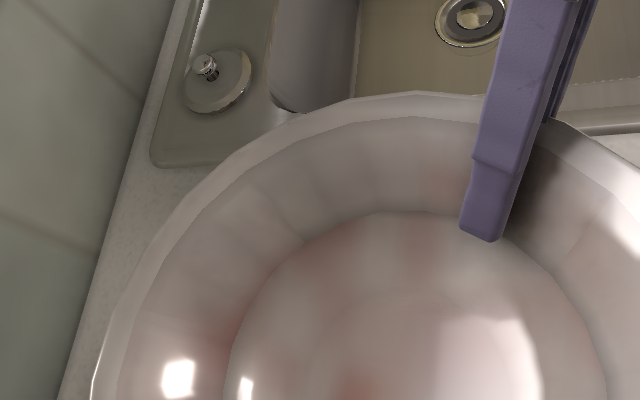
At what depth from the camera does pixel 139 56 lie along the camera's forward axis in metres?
0.447

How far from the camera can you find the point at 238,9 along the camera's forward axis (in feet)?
1.492

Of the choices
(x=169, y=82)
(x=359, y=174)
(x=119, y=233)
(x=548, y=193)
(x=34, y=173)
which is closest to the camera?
(x=548, y=193)

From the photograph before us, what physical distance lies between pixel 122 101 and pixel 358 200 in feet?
0.894

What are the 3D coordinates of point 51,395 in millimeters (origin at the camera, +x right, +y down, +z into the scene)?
(-188, 137, 349)

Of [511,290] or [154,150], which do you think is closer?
[511,290]

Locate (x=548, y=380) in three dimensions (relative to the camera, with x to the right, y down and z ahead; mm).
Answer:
(92, 73, 200)

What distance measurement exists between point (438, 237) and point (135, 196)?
0.878 ft

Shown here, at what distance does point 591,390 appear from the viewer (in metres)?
0.187

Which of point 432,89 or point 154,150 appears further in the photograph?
point 432,89

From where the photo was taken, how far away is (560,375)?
0.197m

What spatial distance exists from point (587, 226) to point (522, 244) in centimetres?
3.5

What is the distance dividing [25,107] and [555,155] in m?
0.330

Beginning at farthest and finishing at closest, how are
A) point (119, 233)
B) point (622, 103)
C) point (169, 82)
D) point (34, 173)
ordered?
point (169, 82)
point (119, 233)
point (34, 173)
point (622, 103)

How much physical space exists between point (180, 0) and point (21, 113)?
8.72 inches

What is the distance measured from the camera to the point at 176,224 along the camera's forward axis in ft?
0.769

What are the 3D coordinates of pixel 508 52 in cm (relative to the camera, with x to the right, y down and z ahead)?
(6.1, -4.7, 16.0)

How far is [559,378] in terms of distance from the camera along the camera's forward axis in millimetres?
197

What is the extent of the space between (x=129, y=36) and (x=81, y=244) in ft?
0.613

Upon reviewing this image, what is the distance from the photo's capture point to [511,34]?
6.16 inches

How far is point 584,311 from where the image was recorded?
0.635 feet

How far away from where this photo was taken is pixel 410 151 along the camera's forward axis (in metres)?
0.224

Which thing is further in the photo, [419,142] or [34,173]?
[34,173]
